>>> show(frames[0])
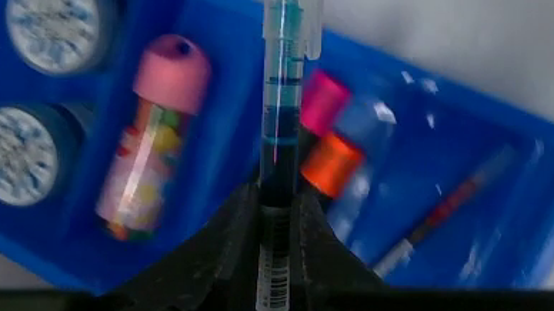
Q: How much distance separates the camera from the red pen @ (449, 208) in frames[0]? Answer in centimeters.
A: 34.0 cm
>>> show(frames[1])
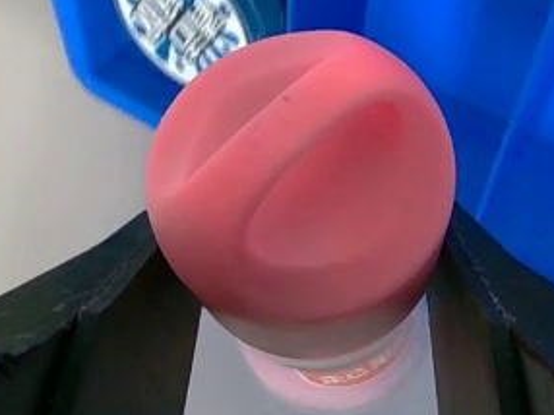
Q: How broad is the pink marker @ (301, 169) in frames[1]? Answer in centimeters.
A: 4.7 cm
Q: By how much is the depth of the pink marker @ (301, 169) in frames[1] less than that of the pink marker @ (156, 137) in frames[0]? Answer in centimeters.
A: 23.0 cm
